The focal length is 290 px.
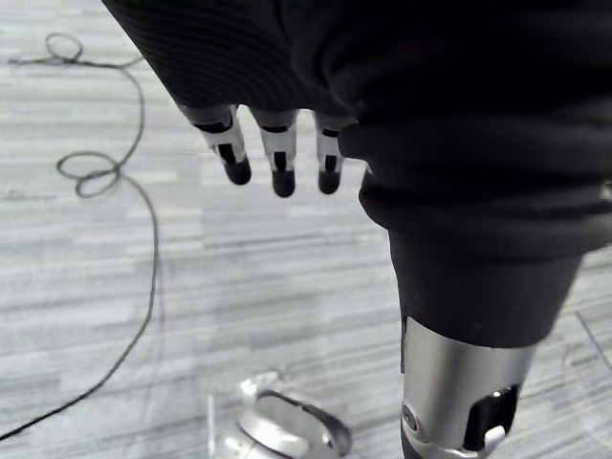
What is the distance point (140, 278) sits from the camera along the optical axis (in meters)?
0.63

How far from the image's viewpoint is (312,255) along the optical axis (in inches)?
29.18

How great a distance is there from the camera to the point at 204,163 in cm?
83.0

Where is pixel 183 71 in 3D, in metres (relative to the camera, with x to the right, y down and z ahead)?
(-0.036, -0.046, 0.080)

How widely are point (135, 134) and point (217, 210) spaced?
0.33 meters

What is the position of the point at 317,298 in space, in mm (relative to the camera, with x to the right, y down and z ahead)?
(10, 141, 682)

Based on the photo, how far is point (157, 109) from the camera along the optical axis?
896 mm

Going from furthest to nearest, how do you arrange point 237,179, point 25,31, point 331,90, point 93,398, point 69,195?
point 25,31, point 69,195, point 93,398, point 237,179, point 331,90

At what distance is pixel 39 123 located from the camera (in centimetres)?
77.1

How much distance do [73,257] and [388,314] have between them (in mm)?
714

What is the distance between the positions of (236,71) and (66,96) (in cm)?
109.2

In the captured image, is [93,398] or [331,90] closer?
[331,90]

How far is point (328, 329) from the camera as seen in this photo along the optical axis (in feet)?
2.12

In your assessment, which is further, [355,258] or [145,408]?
[355,258]

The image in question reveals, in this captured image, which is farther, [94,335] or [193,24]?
[94,335]

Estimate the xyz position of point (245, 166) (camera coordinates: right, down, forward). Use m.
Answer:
(-0.046, -0.048, 0.195)

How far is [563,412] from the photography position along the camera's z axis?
25.33 inches

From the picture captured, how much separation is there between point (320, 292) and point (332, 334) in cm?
10.0

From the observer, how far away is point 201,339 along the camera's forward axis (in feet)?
1.93

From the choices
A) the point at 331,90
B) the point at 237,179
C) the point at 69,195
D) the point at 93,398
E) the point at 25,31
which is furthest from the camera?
the point at 25,31

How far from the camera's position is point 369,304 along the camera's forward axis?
70.0 cm

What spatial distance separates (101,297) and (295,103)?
2.238ft

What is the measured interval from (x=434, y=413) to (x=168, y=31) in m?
0.11
